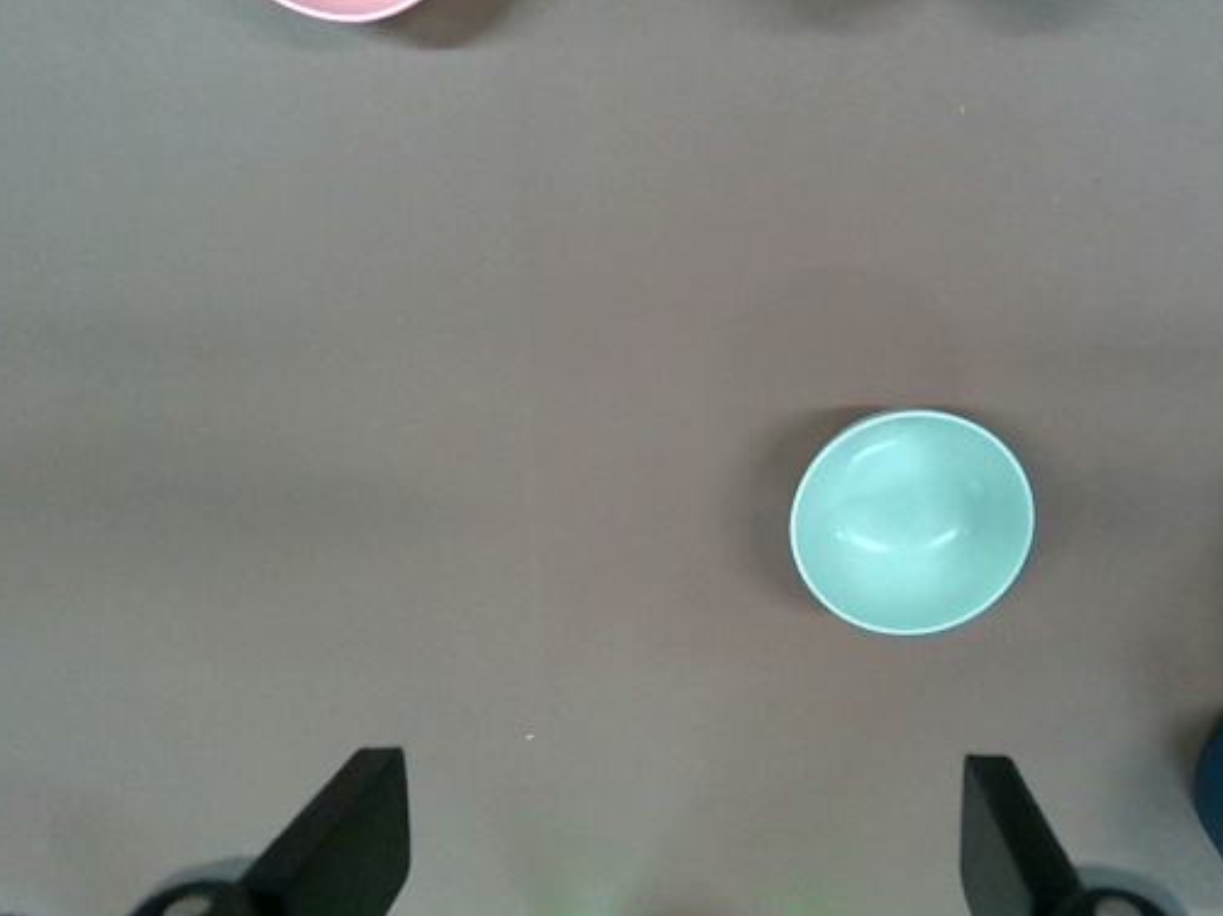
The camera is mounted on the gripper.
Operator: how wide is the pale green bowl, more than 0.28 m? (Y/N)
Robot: N
